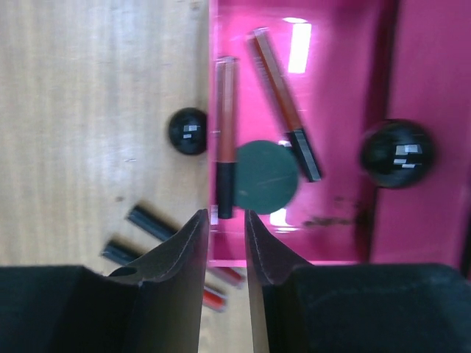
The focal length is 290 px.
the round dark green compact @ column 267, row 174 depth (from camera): 19.8 centimeters
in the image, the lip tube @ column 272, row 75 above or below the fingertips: above
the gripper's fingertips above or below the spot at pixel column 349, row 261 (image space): above
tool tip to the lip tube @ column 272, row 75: 9.4 centimeters
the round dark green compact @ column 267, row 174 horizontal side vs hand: right
